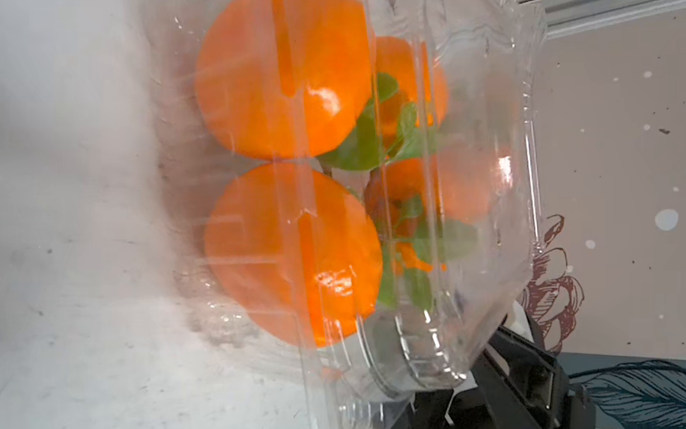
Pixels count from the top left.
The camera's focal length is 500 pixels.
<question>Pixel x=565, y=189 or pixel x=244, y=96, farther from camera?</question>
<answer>pixel x=565, y=189</answer>
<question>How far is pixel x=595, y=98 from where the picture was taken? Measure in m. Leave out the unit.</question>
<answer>0.687</answer>
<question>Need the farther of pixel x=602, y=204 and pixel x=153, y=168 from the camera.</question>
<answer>pixel x=602, y=204</answer>
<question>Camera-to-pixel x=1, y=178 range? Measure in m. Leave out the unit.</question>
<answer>0.121</answer>
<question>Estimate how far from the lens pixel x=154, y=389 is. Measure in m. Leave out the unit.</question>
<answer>0.157</answer>
